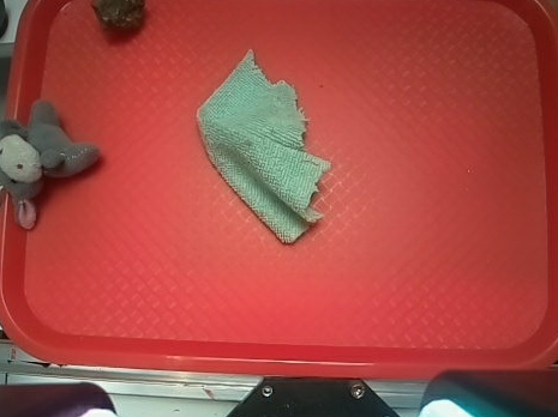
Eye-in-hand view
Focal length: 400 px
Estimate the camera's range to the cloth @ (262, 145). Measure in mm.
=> 250 mm.
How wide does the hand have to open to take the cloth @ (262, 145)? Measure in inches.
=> 2.7 in.
